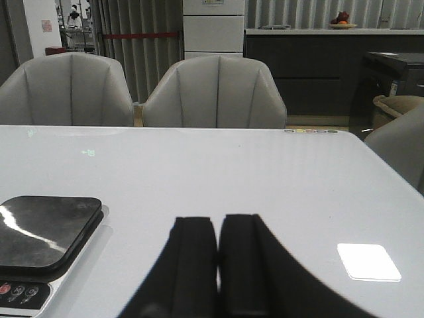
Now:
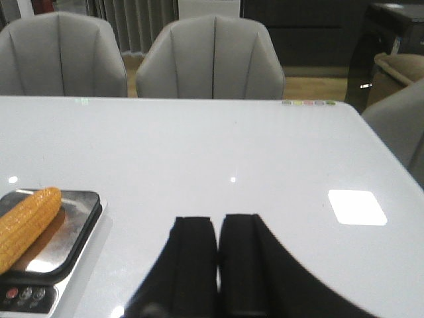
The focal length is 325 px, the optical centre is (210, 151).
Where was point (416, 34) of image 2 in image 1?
[413, 78]
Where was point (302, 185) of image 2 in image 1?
[307, 200]
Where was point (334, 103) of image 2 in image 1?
[336, 131]
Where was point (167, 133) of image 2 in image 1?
[171, 155]
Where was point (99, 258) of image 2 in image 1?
[97, 262]
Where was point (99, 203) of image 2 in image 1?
[101, 209]
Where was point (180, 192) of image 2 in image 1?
[183, 205]
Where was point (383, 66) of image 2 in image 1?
[383, 107]
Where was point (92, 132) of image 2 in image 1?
[97, 154]
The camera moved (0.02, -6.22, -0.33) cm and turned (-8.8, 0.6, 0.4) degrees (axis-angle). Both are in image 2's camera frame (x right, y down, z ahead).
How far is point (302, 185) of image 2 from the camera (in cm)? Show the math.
In image 1: (307, 200)
Lens distortion: small
Corrected for the turn = (307, 200) rotated by (8.8, -0.6, -0.4) degrees = (302, 149)
Shift in y = 149 - 185 = -36 px
Pixels from centre = 149 - 151 = -2 px
Depth = (focal length × move down - pixels from centre × move ahead) / shift = (325 × (-6.22) - (-2) × (-0.33)) / (-36) = (-2021.5 - 0.66) / (-36) = -2022.16 / (-36) = 56.2 cm
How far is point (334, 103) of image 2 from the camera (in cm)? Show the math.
In image 1: (336, 131)
Lens distortion: small
Corrected for the turn = (336, 131) rotated by (8.8, -0.6, -0.4) degrees = (334, 79)
Shift in y = 79 - 103 = -24 px
Pixels from centre = 79 - 151 = -72 px
Depth = (focal length × move down - pixels from centre × move ahead) / shift = (325 × (-6.22) - (-72) × (-0.33)) / (-24) = (-2021.5 - 23.76) / (-24) = -2045.26 / (-24) = 85.2 cm
